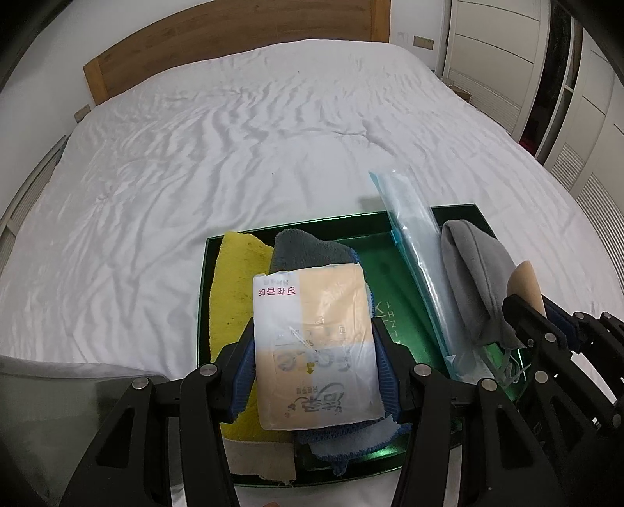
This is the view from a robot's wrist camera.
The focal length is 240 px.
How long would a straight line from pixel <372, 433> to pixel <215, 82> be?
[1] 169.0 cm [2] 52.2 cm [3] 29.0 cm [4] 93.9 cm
4

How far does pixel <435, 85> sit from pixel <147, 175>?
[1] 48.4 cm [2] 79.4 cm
2

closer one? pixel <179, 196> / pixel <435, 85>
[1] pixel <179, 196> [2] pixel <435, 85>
1

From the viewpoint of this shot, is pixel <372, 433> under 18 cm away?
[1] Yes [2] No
1

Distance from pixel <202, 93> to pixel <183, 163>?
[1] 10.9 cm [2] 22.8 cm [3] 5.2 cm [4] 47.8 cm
4

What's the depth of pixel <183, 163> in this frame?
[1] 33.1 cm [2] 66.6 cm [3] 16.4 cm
1

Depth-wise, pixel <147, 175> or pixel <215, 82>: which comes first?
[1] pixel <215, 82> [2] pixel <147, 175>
2

